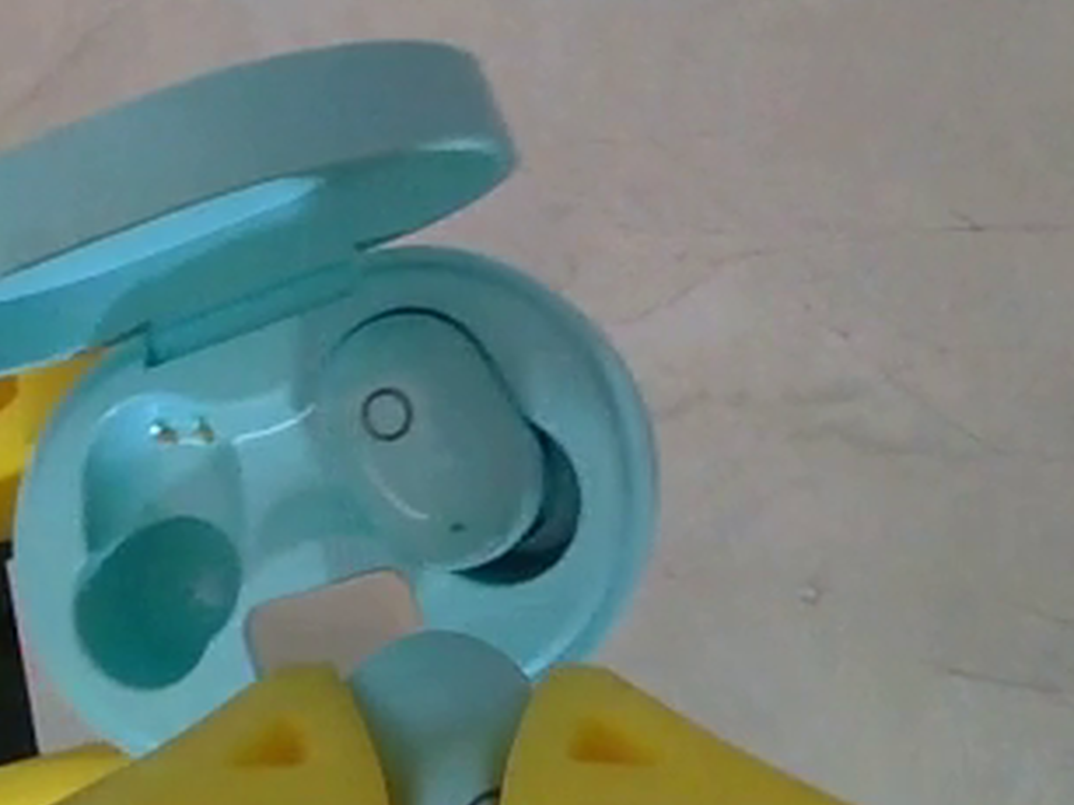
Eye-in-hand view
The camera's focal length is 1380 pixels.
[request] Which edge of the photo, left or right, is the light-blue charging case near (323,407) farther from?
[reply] right
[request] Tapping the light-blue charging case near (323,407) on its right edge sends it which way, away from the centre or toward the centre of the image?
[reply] away from the centre
